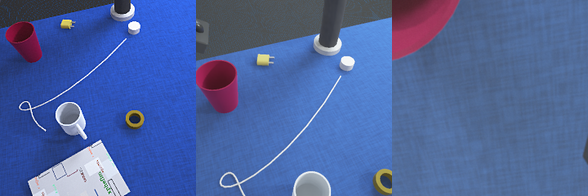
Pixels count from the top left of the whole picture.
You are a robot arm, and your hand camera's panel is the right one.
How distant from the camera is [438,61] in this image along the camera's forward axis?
242 millimetres

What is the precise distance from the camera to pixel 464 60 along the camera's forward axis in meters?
0.244

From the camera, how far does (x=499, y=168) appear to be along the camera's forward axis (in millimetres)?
298

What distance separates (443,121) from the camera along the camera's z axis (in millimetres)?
267

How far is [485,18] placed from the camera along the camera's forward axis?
23.2cm
